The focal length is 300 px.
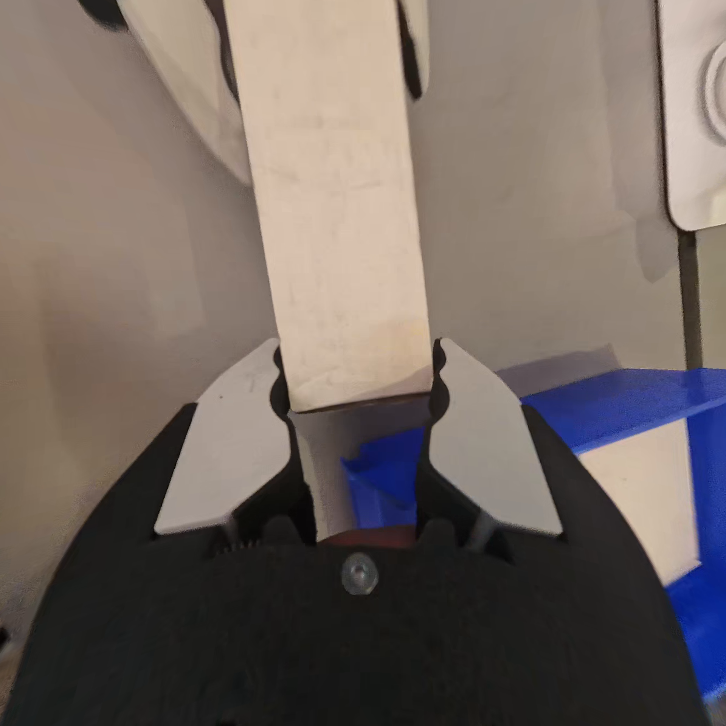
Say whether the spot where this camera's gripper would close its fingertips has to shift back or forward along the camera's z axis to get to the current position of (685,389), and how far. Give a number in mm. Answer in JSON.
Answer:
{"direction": "forward", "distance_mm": 55}

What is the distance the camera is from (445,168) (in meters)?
0.222

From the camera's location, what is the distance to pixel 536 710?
3.7 centimetres

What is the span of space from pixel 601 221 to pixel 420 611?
1.098ft

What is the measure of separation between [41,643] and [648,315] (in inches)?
16.19

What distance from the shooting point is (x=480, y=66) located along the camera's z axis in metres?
0.220

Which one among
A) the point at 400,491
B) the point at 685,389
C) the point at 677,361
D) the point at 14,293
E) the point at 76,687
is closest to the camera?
the point at 76,687

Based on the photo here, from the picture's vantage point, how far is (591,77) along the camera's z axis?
24.5 cm

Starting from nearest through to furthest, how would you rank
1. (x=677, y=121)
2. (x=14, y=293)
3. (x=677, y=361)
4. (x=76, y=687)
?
(x=76, y=687), (x=14, y=293), (x=677, y=121), (x=677, y=361)

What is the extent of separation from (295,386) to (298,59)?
0.100 metres

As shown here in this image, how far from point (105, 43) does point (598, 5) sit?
0.349 metres

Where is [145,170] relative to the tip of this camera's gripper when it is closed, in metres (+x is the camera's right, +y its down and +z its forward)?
(-0.125, -0.101, 0.032)

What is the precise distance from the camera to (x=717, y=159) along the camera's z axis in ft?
0.931

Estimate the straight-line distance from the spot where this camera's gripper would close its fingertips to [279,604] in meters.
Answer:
0.108

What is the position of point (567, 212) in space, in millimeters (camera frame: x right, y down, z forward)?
(170, -125, 253)

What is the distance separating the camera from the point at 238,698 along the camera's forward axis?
0.038 metres

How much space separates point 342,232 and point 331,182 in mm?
15

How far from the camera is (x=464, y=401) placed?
0.091 m

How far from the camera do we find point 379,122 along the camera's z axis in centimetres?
9.6

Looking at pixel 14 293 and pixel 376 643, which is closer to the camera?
pixel 376 643

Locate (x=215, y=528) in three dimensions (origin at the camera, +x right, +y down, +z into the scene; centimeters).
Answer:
(-2.9, 3.2, 6.0)

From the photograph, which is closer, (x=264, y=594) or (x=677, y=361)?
(x=264, y=594)

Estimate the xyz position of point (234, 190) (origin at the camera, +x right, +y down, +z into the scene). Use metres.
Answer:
(-0.079, -0.107, 0.188)

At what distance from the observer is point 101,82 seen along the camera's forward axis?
166mm

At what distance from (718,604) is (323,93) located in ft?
1.448

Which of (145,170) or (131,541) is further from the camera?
(145,170)

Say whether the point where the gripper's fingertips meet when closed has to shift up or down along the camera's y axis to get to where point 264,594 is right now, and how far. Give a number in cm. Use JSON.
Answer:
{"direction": "down", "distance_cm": 4.5}
